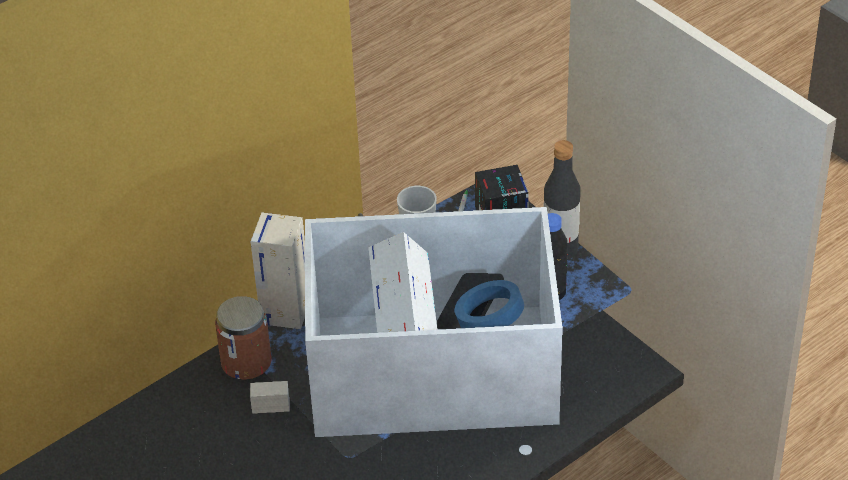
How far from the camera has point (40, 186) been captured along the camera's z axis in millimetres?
3174

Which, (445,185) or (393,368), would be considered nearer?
(393,368)

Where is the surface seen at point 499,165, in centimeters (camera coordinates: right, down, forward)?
(17.2, -17.0, 446.4)

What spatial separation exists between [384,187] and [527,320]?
49.94 inches

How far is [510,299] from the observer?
117.81 inches

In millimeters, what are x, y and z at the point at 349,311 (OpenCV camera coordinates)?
(-122, 117, 3213)

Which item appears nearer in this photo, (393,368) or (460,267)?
(393,368)

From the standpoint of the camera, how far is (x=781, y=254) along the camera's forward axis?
3212 millimetres

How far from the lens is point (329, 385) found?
2.961 m

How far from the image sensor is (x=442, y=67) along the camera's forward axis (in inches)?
185.81

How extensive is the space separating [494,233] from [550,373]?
0.266 metres

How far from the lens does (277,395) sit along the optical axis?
120.24 inches

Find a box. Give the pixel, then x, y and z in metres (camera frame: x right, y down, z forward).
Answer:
[280,268], at (-0.228, 0.045, 3.115)

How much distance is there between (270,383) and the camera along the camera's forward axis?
3.070 meters

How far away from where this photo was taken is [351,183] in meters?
3.709

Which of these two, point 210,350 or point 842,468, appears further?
point 842,468

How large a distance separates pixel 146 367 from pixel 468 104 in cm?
131.1

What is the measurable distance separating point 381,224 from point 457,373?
0.927 ft
